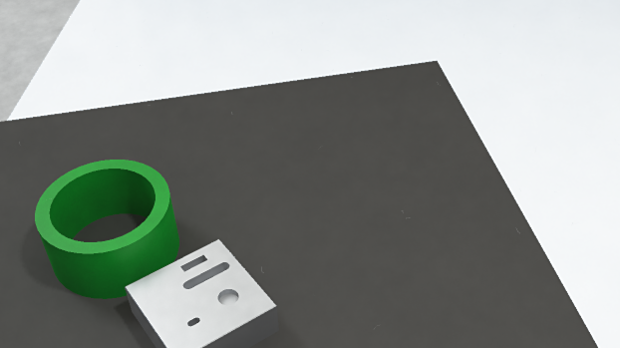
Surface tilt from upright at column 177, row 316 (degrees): 90
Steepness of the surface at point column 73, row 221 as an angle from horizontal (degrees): 90
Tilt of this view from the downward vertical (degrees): 48
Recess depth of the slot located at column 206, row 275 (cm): 0.8
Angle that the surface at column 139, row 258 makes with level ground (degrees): 90
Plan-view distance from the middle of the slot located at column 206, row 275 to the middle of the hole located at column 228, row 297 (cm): 2.5
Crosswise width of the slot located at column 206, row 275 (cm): 0.7
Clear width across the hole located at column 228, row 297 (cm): 1.4
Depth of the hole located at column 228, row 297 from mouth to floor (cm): 0.5
